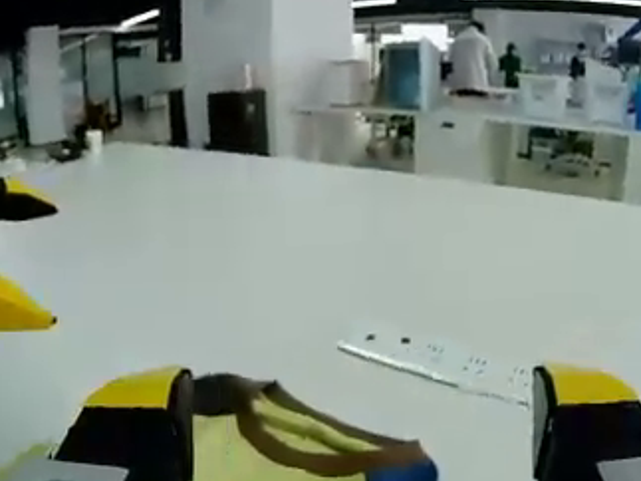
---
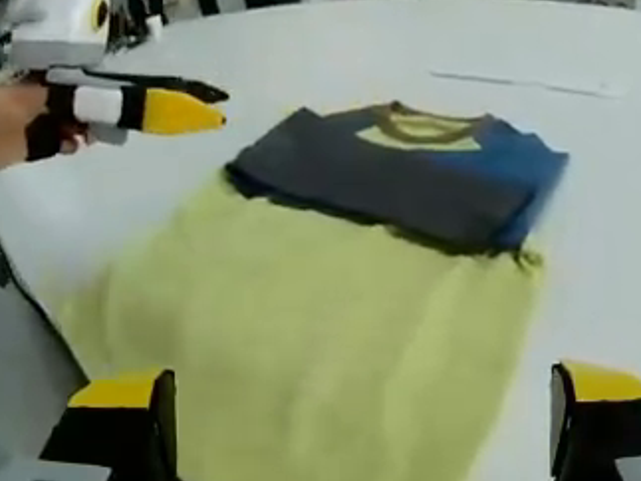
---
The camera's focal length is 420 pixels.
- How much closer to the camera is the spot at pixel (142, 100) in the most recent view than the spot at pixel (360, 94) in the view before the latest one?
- 2274 mm
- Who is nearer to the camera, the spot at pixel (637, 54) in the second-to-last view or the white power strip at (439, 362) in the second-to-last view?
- the white power strip at (439, 362) in the second-to-last view
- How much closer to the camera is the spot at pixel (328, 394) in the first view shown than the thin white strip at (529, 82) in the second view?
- 161 mm
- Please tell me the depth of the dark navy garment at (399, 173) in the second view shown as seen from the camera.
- 387 mm
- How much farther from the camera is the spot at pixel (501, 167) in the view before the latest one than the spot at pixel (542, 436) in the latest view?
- 2364 mm
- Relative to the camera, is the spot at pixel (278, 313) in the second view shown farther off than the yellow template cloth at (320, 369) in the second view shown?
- yes
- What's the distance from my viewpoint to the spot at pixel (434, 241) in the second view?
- 315 mm
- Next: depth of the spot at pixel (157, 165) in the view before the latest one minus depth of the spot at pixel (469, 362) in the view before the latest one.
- 811 mm
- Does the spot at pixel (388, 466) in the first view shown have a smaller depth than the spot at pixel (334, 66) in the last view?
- yes
